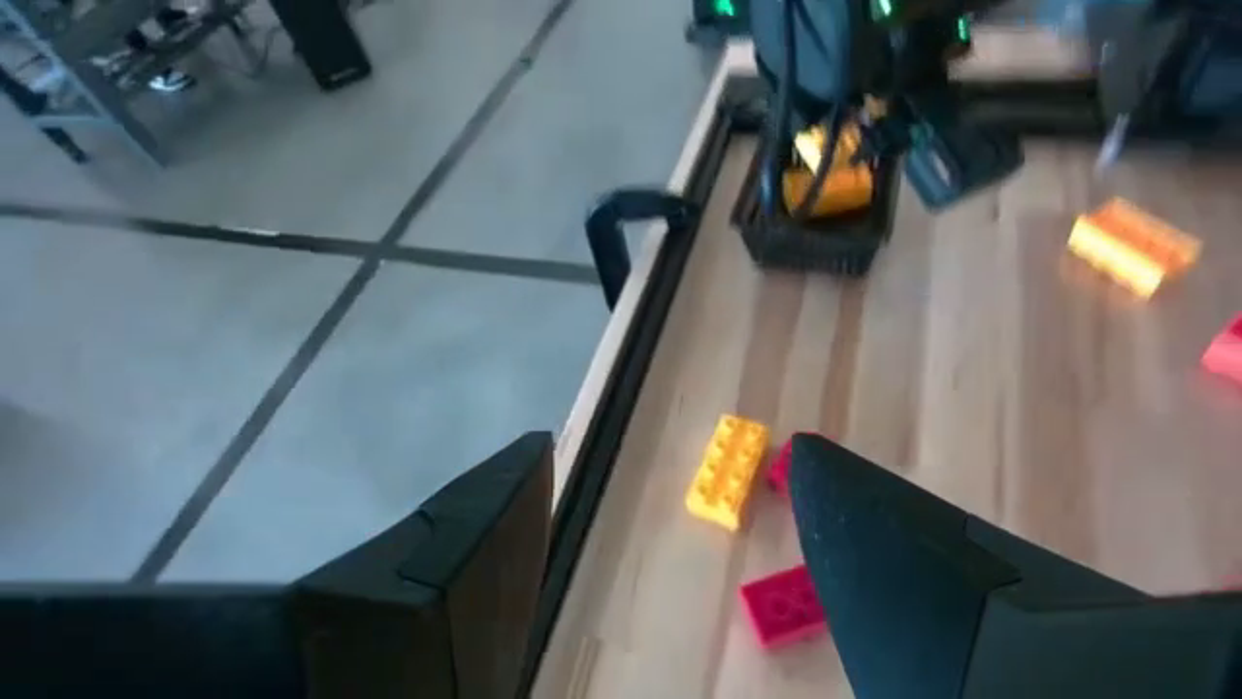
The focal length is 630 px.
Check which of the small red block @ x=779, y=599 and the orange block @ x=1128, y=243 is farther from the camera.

orange block

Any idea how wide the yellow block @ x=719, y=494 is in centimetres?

3.2

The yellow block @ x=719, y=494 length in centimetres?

6.6

